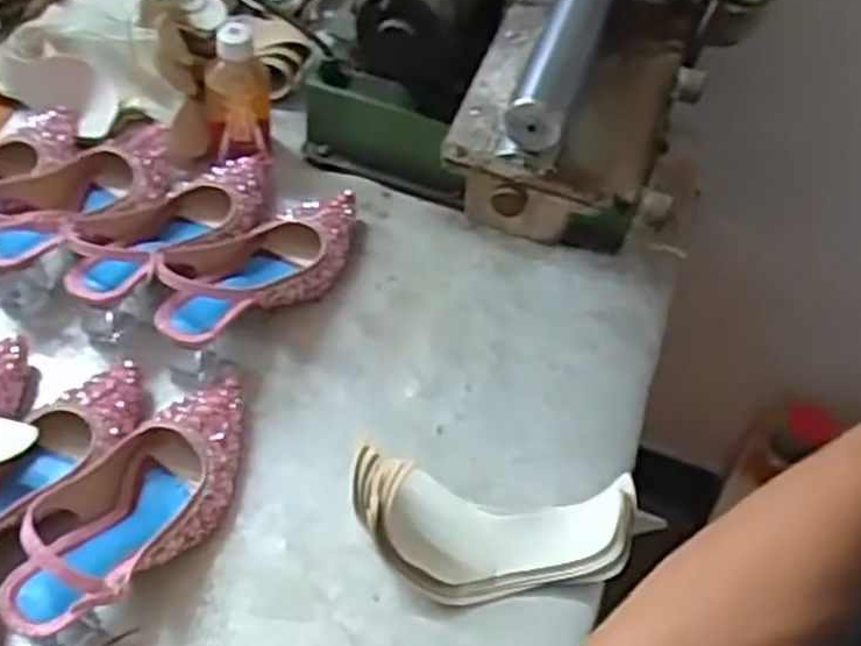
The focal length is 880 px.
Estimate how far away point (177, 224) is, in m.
0.724
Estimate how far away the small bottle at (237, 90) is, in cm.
81.1
